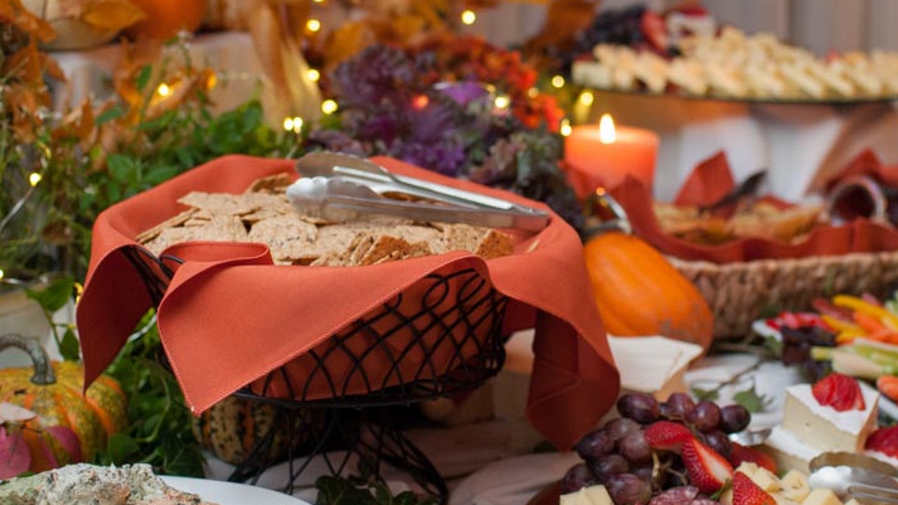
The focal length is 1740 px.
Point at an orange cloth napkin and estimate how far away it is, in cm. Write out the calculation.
Location: (321, 305)
Opposite edges: (88, 278), (602, 331)
Size in the image = sqrt((602 - 88)^2 + (331 - 278)^2) = 517 px
Real size ≈ 34.1 cm
Depth = focal length * real size / size in the image = 1740 * 34.1 / 517 = 114.8 cm
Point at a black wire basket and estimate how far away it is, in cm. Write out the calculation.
Location: (368, 380)
Opposite edges: (262, 412), (501, 338)
Size in the image = sqrt((501 - 262)^2 + (412 - 338)^2) = 250 px
Real size ≈ 17.0 cm
Depth = focal length * real size / size in the image = 1740 * 17.0 / 250 = 118.3 cm
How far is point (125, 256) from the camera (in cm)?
120.4
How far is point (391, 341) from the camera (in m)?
1.156
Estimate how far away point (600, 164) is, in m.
1.811
